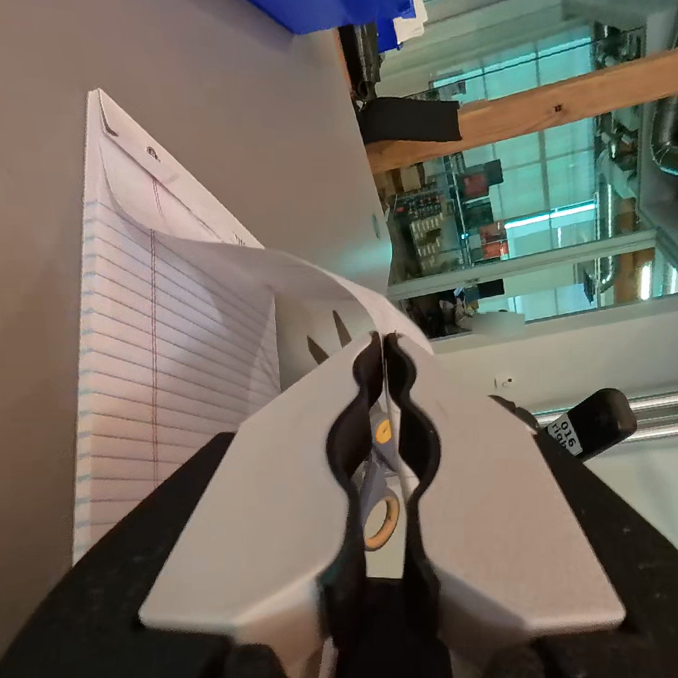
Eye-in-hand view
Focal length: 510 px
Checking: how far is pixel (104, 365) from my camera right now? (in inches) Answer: 7 in
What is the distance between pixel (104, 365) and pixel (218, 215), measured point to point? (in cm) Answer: 12 cm
